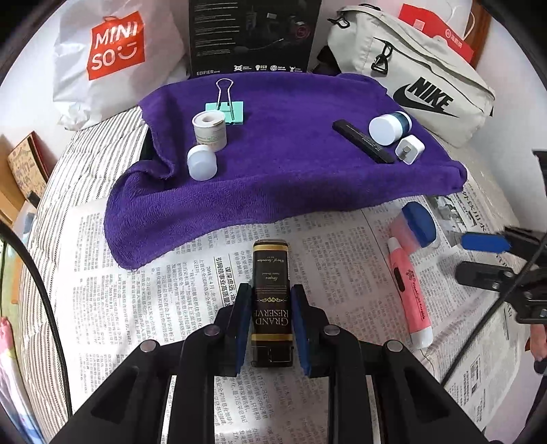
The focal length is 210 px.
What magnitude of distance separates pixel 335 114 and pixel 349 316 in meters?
0.243

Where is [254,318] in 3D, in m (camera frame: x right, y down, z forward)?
(-0.009, 0.045, 0.111)

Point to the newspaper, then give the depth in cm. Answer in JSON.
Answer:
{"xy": [137, 307], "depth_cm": 11.3}

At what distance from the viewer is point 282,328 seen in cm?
10.9

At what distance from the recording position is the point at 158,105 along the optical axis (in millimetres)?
168

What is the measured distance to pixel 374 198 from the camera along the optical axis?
6.32 inches

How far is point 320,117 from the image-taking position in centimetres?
22.4

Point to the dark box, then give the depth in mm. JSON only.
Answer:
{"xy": [272, 301], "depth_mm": 116}

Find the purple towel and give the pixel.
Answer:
(274, 171)

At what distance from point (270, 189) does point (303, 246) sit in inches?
1.85

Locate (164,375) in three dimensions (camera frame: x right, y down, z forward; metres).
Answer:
(-0.041, 0.054, 0.061)

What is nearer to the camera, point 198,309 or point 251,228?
point 198,309

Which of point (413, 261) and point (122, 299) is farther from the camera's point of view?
point (413, 261)

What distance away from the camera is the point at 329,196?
0.144m

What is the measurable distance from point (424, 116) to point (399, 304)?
1.181 feet

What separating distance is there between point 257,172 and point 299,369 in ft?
0.487

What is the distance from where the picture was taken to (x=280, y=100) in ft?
0.773

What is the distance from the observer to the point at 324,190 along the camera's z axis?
0.452 ft

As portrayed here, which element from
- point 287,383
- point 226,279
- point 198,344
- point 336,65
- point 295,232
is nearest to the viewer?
point 198,344

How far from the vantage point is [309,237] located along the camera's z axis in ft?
0.491
